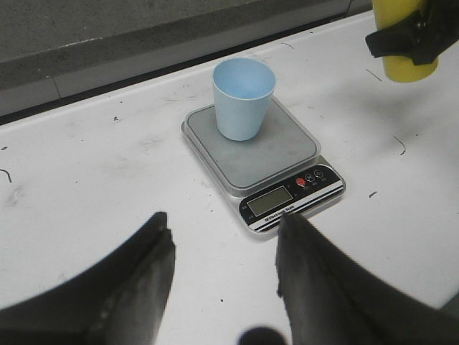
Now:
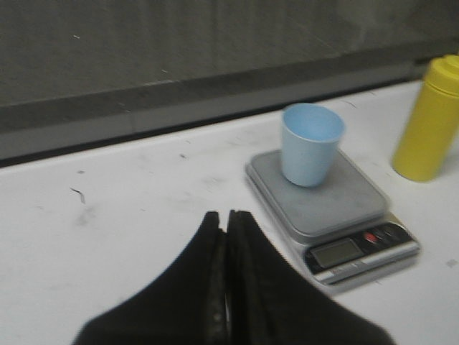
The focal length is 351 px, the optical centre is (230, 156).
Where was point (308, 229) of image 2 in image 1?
[242, 183]
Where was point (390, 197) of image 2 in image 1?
[323, 139]
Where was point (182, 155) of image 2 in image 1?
[115, 118]
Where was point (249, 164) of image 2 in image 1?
[185, 123]
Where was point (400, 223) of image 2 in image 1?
[329, 165]
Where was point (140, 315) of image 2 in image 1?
on the gripper
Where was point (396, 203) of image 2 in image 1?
[328, 145]
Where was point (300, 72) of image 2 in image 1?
[233, 16]
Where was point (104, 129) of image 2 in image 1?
[26, 98]
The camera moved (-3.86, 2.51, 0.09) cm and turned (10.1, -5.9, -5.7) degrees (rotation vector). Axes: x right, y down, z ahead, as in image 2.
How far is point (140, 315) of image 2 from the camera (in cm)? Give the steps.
Same point in image 1: it moves with the camera, so can't triangulate
Estimated depth ≈ 6.1 cm
